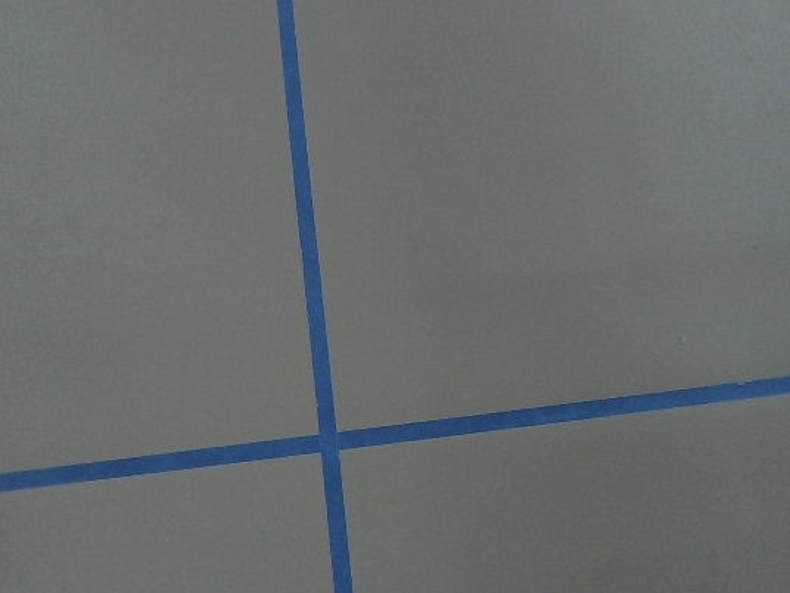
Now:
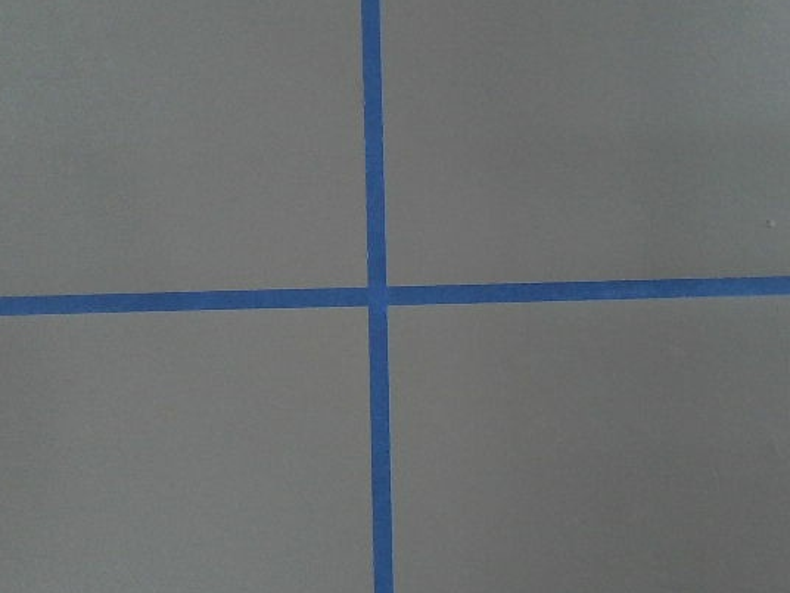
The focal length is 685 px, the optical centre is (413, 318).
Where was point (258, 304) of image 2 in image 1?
[217, 461]
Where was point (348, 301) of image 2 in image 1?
[302, 449]
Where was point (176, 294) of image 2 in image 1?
[138, 458]
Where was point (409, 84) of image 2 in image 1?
[342, 244]
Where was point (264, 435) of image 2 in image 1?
[230, 589]
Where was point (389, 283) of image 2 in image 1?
[339, 429]
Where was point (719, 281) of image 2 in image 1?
[643, 397]
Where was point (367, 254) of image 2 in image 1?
[316, 403]
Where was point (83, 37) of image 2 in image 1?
[40, 228]
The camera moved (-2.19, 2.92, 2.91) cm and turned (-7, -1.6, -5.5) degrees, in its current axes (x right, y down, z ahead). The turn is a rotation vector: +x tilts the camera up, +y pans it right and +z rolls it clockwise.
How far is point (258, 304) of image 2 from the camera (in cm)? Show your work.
Match in image 1: (217, 461)
Lens distortion: small
With the camera's turn undone = (217, 461) rotated by (7, 1.6, 5.5) degrees = (232, 357)
Disparity in y = 357 - 304 = 53 px
Pixels from centre = 357 - 318 = 39 px
Depth = (focal length * move down - pixels from centre * move ahead) / disparity = (685 * 2.92 - 39 * 2.91) / 53 = (2000.2 - 113.49) / 53 = 1886.71 / 53 = 35.6 cm
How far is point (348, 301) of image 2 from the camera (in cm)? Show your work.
Match in image 1: (302, 449)
Lens distortion: small
With the camera's turn undone = (302, 449) rotated by (7, 1.6, 5.5) degrees = (315, 354)
Disparity in y = 354 - 301 = 53 px
Pixels from centre = 354 - 318 = 36 px
Depth = (focal length * move down - pixels from centre * move ahead) / disparity = (685 * 2.92 - 36 * 2.91) / 53 = (2000.2 - 104.76) / 53 = 1895.44 / 53 = 35.8 cm
